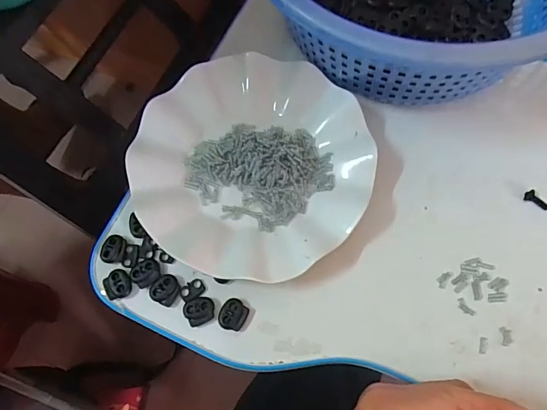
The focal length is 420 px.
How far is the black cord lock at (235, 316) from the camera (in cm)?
29.7
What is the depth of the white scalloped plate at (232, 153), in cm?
32.5
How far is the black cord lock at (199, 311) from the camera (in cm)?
29.8
